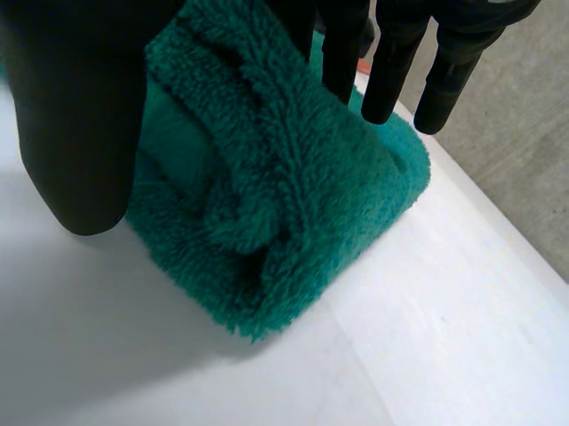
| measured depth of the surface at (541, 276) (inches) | 16.9 |
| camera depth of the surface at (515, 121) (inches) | 22.2 |
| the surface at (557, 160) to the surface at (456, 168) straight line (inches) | 5.5 |
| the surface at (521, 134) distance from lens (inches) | 22.0 |
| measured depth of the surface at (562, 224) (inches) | 20.5 |
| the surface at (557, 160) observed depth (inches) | 20.7 |
